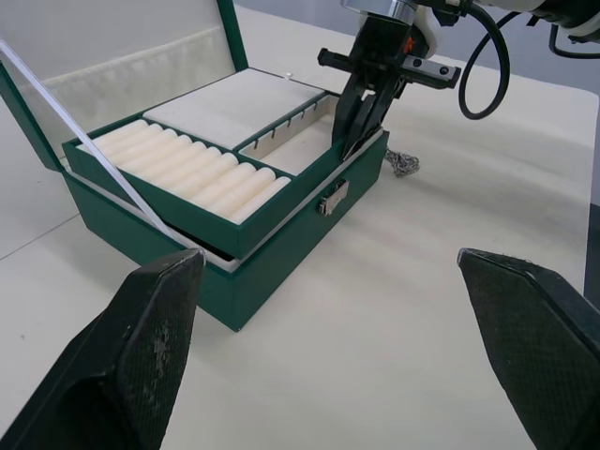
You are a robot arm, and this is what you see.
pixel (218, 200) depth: 233 mm
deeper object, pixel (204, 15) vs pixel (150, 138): pixel (204, 15)
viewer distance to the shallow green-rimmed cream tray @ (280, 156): 308 mm
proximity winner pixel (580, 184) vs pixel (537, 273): pixel (537, 273)
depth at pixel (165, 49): 325 mm
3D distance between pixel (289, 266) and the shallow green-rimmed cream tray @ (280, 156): 98 mm
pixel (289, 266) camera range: 267 mm
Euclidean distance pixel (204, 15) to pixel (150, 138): 153 mm
